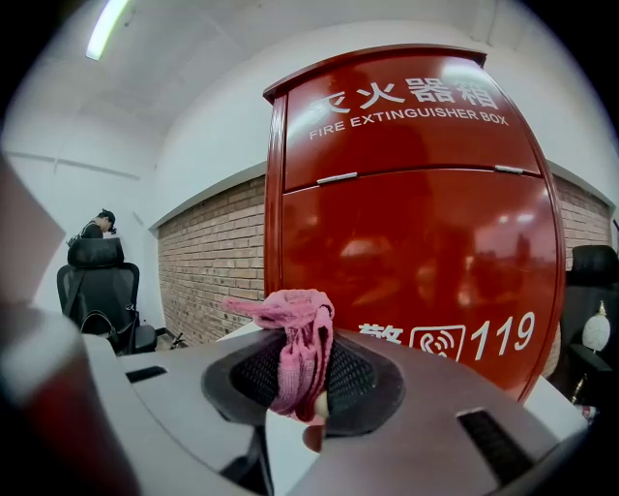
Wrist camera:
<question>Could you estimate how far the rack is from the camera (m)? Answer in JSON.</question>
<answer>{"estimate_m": null}</answer>
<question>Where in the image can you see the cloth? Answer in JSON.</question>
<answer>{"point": [301, 344]}</answer>
